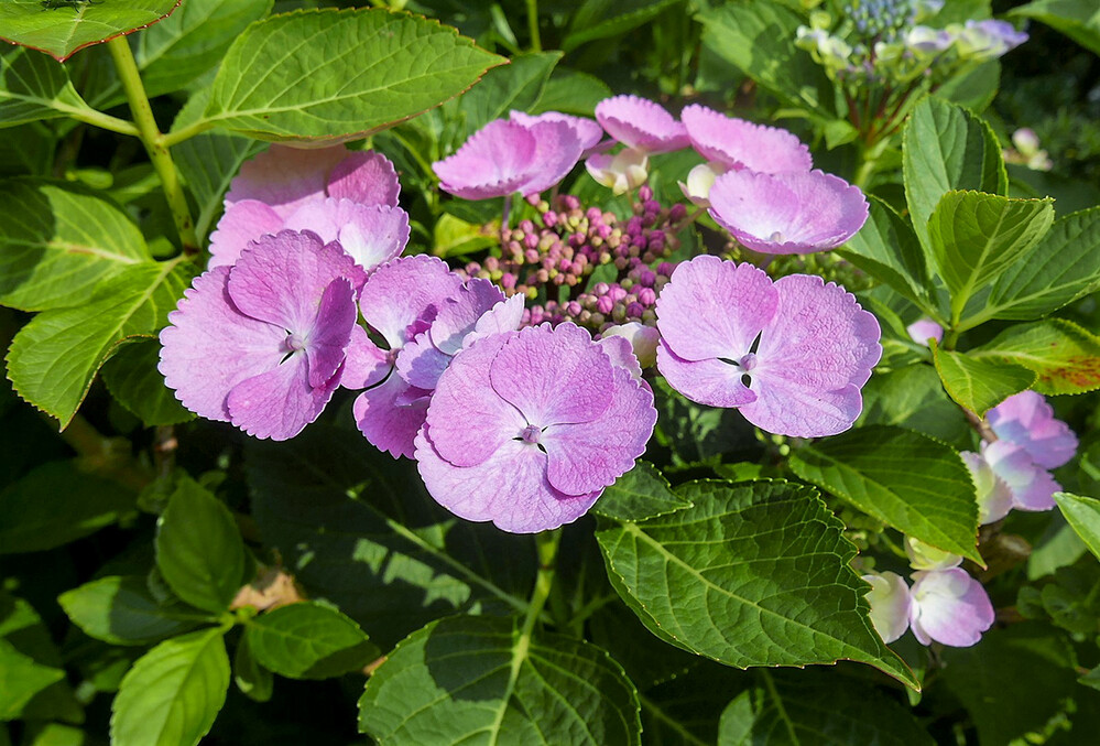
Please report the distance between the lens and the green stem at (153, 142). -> 13.2 in
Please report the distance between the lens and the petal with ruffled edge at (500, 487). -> 10.7 in
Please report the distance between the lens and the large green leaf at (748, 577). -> 11.6 in
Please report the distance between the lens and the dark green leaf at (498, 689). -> 13.1 in
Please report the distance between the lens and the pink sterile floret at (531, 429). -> 10.9 in
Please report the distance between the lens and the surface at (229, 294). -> 11.6 in
